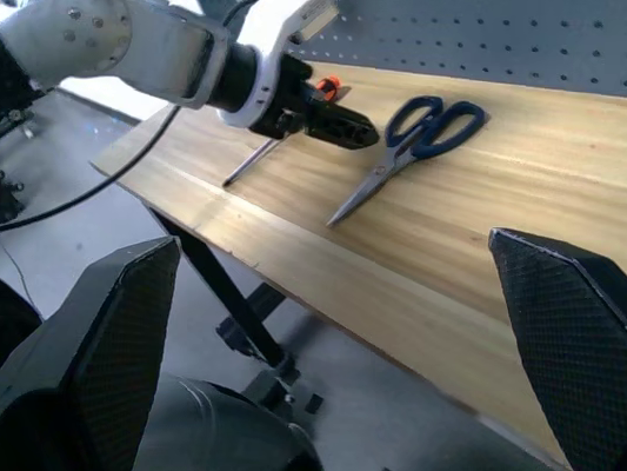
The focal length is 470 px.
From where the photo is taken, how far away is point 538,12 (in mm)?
378

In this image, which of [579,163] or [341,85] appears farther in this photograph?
[341,85]

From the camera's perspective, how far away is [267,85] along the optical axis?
338 mm

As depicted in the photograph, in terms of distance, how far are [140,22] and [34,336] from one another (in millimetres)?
265

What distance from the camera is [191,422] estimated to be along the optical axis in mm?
386

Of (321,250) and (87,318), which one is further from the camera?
(321,250)

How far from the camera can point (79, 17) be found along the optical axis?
249mm

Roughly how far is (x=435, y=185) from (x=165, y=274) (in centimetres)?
32.3

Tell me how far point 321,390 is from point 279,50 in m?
0.861

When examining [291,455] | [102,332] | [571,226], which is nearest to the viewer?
[102,332]

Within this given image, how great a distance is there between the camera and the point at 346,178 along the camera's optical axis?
431 millimetres

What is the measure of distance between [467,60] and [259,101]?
23.4 centimetres

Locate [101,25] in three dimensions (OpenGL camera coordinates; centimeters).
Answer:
(-12.3, 12.2, -25.7)

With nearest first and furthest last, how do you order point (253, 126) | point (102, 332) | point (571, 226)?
point (102, 332) → point (571, 226) → point (253, 126)

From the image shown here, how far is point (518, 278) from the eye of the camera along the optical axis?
93 mm

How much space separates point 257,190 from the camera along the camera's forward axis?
0.471m

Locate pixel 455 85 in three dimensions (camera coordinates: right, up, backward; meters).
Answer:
(0.145, 0.154, -0.471)

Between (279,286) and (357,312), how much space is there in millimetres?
74

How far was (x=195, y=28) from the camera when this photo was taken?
0.296 meters

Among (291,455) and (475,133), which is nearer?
(475,133)

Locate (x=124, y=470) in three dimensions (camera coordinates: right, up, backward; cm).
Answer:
(-2.9, -3.7, -7.1)

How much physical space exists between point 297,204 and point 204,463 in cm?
24.5

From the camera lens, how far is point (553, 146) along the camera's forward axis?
14.42 inches
